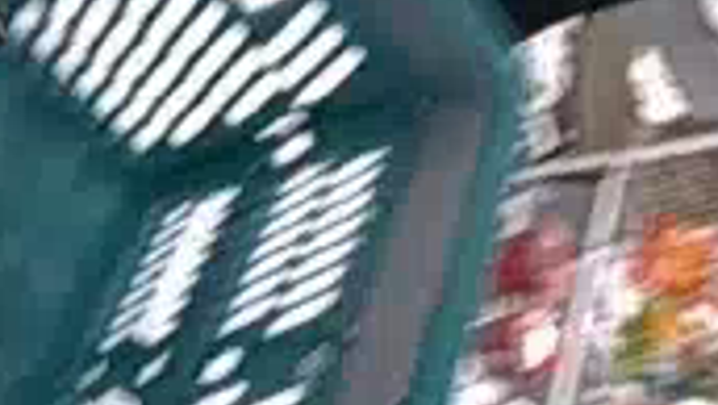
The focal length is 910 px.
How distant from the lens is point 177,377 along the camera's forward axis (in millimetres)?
391

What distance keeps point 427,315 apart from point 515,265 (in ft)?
4.473

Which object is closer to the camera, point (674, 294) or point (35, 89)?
point (35, 89)

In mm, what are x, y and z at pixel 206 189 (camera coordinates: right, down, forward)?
(-81, -6, 487)

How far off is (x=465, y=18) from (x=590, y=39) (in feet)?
5.214

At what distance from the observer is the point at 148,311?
1.458 feet

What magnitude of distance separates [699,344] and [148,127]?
111.4 cm

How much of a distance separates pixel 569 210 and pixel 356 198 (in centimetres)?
148.0

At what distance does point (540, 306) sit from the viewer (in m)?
1.578

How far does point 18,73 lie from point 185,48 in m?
0.101

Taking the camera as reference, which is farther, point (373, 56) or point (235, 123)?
point (235, 123)

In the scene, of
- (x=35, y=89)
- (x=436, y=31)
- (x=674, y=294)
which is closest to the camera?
(x=436, y=31)

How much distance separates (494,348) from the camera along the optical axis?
151.6cm

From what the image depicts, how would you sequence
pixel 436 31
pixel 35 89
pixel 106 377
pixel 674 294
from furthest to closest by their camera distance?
pixel 674 294
pixel 35 89
pixel 106 377
pixel 436 31

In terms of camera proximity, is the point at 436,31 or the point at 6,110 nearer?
the point at 436,31

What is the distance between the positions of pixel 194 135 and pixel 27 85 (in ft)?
0.286

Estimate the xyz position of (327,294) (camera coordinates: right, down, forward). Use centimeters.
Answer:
(-1.2, 3.7, 36.5)

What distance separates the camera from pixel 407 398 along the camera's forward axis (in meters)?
0.301

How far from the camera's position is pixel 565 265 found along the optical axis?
1.655m

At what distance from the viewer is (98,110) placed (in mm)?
474

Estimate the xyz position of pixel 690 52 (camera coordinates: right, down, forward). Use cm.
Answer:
(118.1, -53.1, 325.1)

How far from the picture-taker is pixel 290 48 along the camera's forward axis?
399 millimetres

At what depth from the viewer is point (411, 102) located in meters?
0.398
